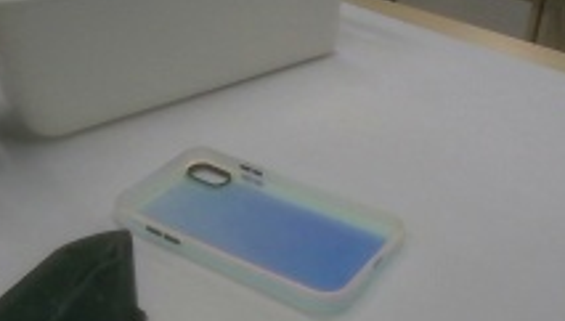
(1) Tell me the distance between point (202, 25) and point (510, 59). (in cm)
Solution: 24.3 cm
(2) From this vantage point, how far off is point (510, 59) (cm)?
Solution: 46.5 cm
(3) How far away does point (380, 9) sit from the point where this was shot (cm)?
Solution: 60.4 cm
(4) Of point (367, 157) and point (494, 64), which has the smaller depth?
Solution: point (367, 157)
